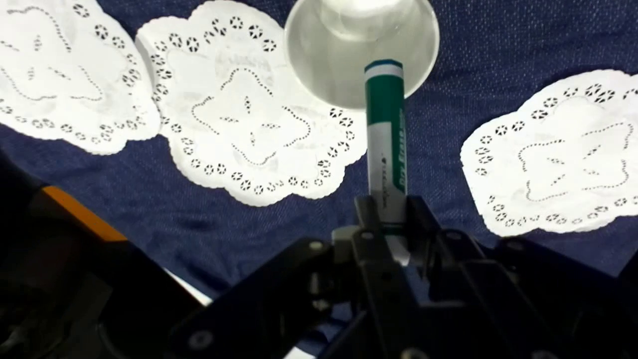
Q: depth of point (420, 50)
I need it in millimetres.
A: 231
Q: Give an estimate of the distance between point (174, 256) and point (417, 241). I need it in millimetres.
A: 555
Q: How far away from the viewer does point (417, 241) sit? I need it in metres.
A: 0.142
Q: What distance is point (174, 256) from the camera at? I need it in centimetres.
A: 60.9
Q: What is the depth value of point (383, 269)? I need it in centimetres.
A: 10.1
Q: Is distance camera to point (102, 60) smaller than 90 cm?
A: yes
